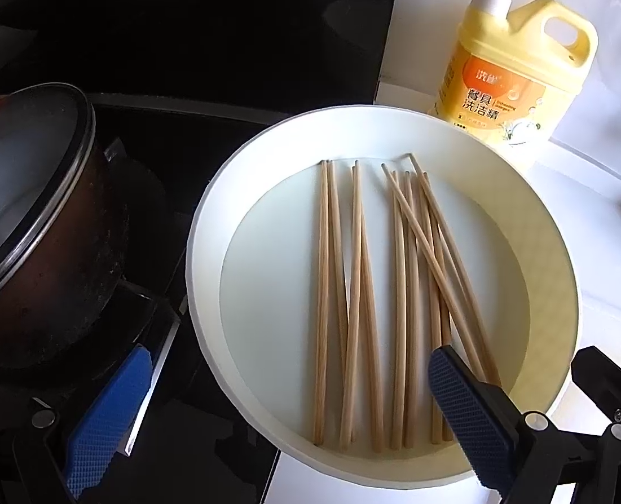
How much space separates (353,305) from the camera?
9.63 inches

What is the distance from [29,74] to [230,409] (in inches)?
22.87

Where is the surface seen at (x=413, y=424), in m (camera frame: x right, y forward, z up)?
(0.070, 0.204, -0.115)

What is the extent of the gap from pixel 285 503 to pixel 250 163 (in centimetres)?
25.3

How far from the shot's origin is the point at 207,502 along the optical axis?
190mm

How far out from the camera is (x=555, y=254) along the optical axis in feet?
0.782

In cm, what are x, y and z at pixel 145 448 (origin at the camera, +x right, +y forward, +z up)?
(-12.0, 20.4, -14.6)

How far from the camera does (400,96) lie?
1.281ft

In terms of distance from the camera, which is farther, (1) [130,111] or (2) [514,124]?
(1) [130,111]

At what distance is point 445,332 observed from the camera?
239mm

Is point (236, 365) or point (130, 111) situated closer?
point (236, 365)

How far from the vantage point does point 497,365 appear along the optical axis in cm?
23.1

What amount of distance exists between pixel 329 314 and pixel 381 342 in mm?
43

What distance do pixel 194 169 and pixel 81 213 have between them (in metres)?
0.202

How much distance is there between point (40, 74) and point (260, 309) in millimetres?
516

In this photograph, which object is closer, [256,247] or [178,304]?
[178,304]

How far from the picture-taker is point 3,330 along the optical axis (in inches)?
4.60

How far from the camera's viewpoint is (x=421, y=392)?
21.8cm

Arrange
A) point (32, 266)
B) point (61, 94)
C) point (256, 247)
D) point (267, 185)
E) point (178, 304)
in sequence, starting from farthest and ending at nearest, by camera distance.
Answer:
point (267, 185)
point (256, 247)
point (178, 304)
point (61, 94)
point (32, 266)

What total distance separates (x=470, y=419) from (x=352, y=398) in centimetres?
14.2

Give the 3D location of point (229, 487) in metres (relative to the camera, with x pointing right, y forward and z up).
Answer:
(-0.055, 0.197, -0.166)

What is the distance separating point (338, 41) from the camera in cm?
28.3

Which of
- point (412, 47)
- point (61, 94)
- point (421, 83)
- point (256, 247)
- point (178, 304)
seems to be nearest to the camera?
point (61, 94)
